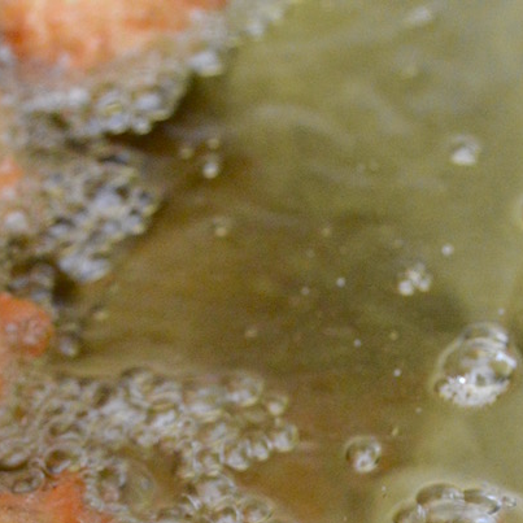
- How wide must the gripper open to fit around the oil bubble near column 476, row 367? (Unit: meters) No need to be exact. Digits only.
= 0.01
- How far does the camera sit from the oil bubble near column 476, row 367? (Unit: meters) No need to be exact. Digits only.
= 0.27
